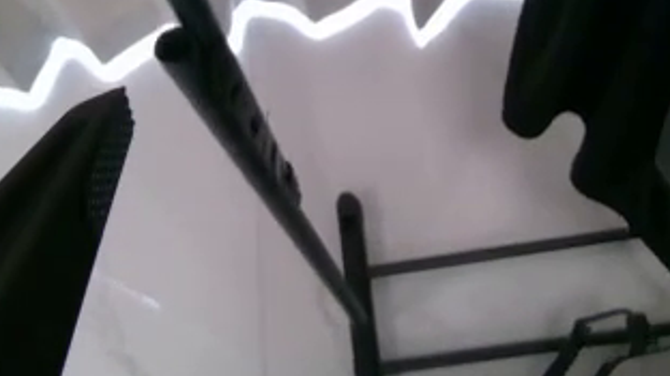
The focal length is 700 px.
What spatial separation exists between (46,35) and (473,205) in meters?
0.831

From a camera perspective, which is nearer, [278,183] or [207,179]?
[278,183]

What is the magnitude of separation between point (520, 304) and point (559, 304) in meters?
0.057

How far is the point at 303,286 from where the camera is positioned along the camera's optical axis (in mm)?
1110

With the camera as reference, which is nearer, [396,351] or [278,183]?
[278,183]

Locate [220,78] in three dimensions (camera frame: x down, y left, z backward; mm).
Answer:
(-72, 74, -450)

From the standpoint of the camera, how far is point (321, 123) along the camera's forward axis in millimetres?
1207

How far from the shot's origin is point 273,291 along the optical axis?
1.113 meters

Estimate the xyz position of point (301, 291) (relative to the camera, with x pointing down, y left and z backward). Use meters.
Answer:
(0.160, 0.050, -1.109)

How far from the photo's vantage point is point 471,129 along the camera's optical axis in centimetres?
117.3

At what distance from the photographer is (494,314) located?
41.70 inches

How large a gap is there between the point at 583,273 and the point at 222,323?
1.826 ft

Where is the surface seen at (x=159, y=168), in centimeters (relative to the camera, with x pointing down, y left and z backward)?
(-3.4, 29.9, -120.1)

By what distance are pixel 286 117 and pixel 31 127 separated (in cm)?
46.5

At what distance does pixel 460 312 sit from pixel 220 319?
1.212ft

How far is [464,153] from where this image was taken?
115.9cm

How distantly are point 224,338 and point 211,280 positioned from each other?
3.73 inches

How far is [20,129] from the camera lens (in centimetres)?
125.0

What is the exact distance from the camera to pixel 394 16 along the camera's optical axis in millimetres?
1270

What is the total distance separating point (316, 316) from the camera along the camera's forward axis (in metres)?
1.090

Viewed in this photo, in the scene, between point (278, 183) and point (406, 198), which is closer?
point (278, 183)
